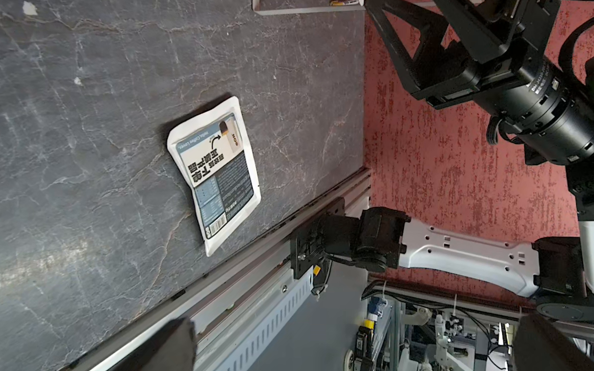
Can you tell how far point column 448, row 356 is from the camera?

Around 1245mm

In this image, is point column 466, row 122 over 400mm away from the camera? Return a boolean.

True

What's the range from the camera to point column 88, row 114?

Around 249mm

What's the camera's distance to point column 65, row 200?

Around 246mm

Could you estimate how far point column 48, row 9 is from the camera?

Around 219mm

